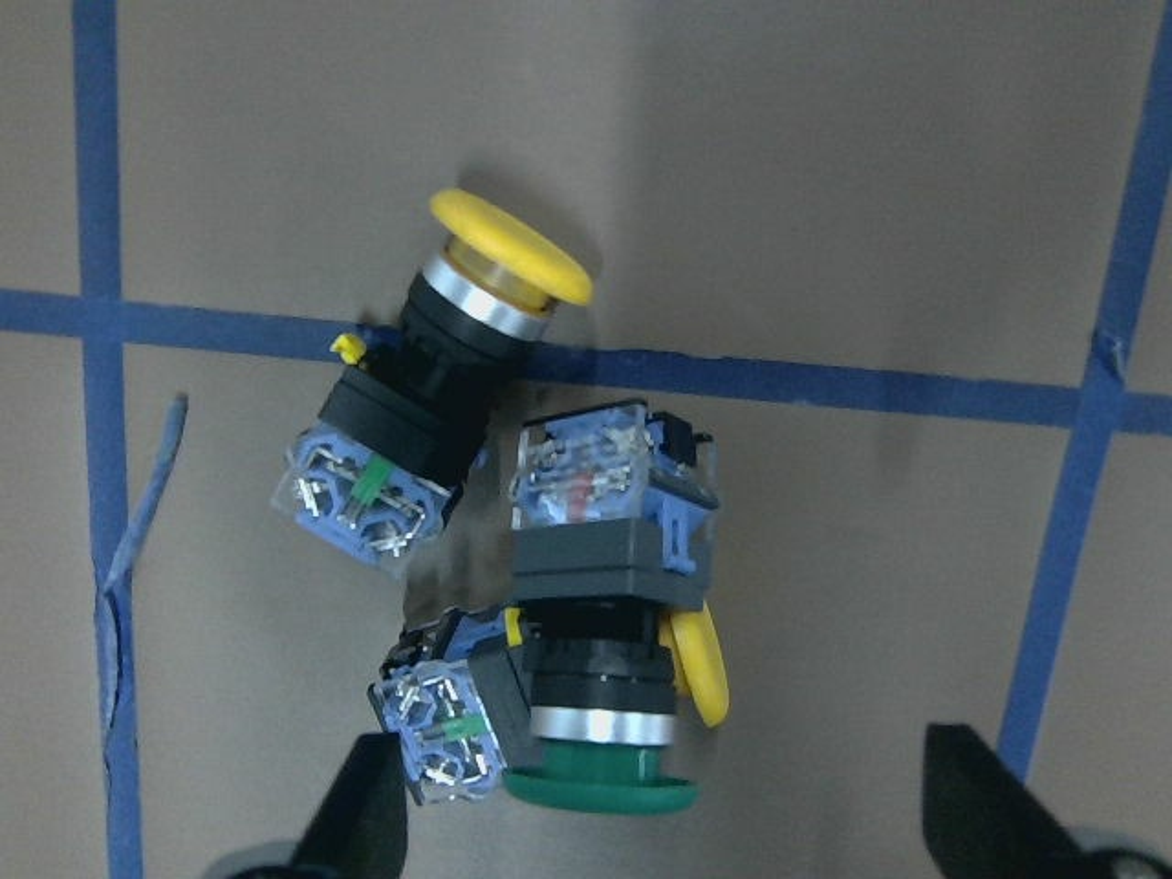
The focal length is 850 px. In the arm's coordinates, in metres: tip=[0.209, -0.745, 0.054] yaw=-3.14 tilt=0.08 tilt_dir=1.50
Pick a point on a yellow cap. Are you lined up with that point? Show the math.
Yellow cap: at (489, 229)
Where the gripper would land: (655, 732)
Error right in the image ≈ -0.030 m
Error up in the image ≈ 0.096 m
Image right, in the arm's axes = (cos(yaw), sin(yaw)) = (cos(-3.14), sin(-3.14)) = (-1.000, -0.002)
Image up, in the arm's axes = (-sin(yaw), cos(yaw)) = (0.002, -1.000)
Move = error right · image right + error up · image up = -0.030 · (-1.000, -0.002) + 0.096 · (0.002, -1.000) = (0.030, -0.096) m
New position = tip + move = (0.209, -0.745) + (0.030, -0.096) = (0.239, -0.841) m
Distance to move = √(0.030² + (-0.096)²) = 0.101 m
Lined up (within 0.02 m)? 0.101 ≥ 0.02, so no
